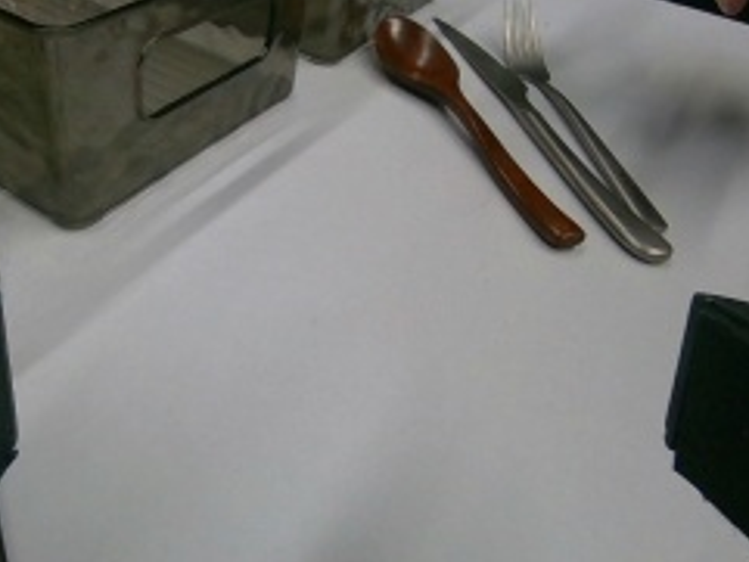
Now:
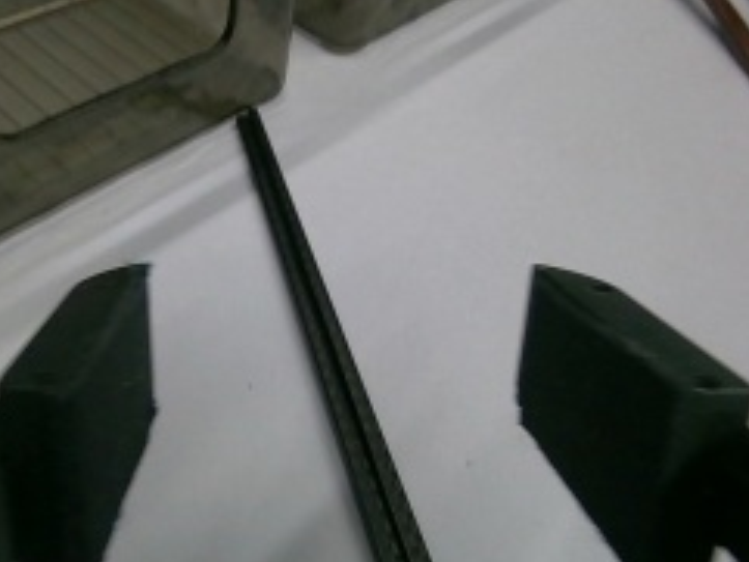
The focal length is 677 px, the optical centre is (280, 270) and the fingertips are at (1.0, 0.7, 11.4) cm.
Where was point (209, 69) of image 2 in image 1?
out of view
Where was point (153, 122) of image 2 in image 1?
out of view
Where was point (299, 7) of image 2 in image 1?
[19, 183]
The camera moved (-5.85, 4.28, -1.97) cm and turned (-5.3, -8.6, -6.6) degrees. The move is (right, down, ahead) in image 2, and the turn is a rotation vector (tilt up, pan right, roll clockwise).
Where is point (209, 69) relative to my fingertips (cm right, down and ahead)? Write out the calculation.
Match in image 1: out of view, so can't triangulate
Depth ≈ 21.5 cm
Right of the camera = (x - centre x) * depth / focal length = (209 - 280) * 21.5 / 677 = -2.3 cm
Down from the camera = (y - centre y) * depth / focal length = (69 - 270) * 21.5 / 677 = -6.4 cm
From the fingertips = (right, down, depth) - fingertips = (-2.3, -6.4, 21.5) - (1.0, 0.7, 11.4) = (-3.3, -7.1, 10.1) cm
Between the fingers? no
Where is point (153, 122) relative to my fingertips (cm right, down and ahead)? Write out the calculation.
Match in image 1: out of view, so can't triangulate
Depth ≈ 21.2 cm
Right of the camera = (x - centre x) * depth / focal length = (153 - 280) * 21.2 / 677 = -4.0 cm
Down from the camera = (y - centre y) * depth / focal length = (122 - 270) * 21.2 / 677 = -4.6 cm
From the fingertips = (right, down, depth) - fingertips = (-4.0, -4.6, 21.2) - (1.0, 0.7, 11.4) = (-5.0, -5.3, 9.8) cm
Between the fingers? no
